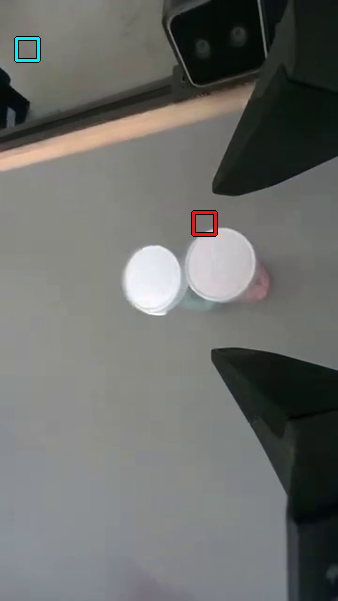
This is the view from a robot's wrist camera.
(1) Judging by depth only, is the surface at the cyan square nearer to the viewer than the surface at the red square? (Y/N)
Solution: N
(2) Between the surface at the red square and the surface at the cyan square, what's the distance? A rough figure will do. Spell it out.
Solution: Sixty-one inches
